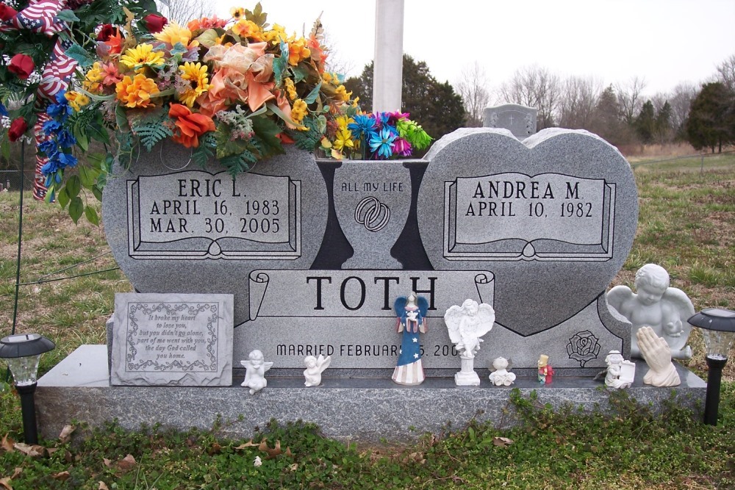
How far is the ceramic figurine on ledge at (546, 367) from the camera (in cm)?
364.8
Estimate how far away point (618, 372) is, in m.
3.555
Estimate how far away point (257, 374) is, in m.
3.490
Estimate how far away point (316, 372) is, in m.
3.561
